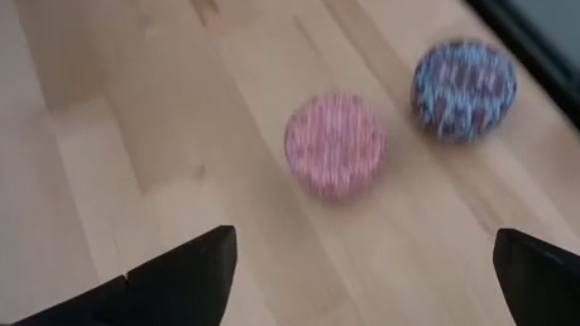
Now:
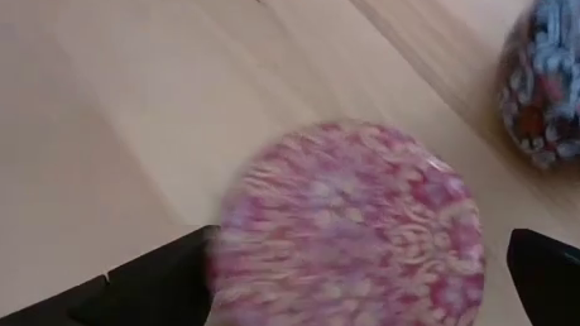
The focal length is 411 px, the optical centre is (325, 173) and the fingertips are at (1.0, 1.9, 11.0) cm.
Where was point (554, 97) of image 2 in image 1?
[419, 95]
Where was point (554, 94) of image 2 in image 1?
[419, 93]
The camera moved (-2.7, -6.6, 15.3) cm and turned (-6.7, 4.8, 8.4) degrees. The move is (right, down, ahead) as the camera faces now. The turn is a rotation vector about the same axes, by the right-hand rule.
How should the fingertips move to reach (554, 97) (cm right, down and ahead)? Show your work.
In image 1: (419, 95)
Lens distortion: small
Without the rotation = (419, 95) rotated by (6.7, -4.8, -8.4) degrees = (370, 35)
Disparity in x = 370 − 554 = -184 px
Pixels from centre = 370 − 325 = 45 px
Depth = (focal length × move right − pixels from centre × move ahead) ÷ disparity = (411 × (-2.7) − 45 × 15.3) ÷ (-184) = (-1109.7 − 688.5) ÷ (-184) = -1798.2 ÷ (-184) = 9.8 cm
Right of the camera = (x − centre x) × depth ÷ focal length = (554 − 325) × 9.8 ÷ 411 = 5.5 cm
Down from the camera = (y − centre y) × depth ÷ focal length = (97 − 173) × 9.8 ÷ 411 = -1.8 cm
Offset = (right, down, depth) − fingertips = (5.5, -1.8, 9.8) − (1.0, 1.9, 11.0) = (4.5, -3.7, -1.2) cm
Would closing now pinch that exact spot? no
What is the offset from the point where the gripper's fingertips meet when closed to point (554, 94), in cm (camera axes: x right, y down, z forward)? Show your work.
In image 1: (419, 93)
Lens distortion: small
Without the rotation = (419, 93) rotated by (6.7, -4.8, -8.4) degrees = (369, 33)
Disparity in x = 369 − 554 = -185 px
Pixels from centre = 369 − 325 = 44 px
Depth = (focal length × move right − pixels from centre × move ahead) ÷ disparity = (411 × (-2.7) − 44 × 15.3) ÷ (-185) = (-1109.7 − 673.2) ÷ (-185) = -1782.9 ÷ (-185) = 9.6 cm
Right of the camera = (x − centre x) × depth ÷ focal length = (554 − 325) × 9.6 ÷ 411 = 5.3 cm
Down from the camera = (y − centre y) × depth ÷ focal length = (94 − 173) × 9.6 ÷ 411 = -1.8 cm
Offset = (right, down, depth) − fingertips = (5.3, -1.8, 9.6) − (1.0, 1.9, 11.0) = (4.3, -3.7, -1.4) cm
Would closing now pinch that exact spot? no
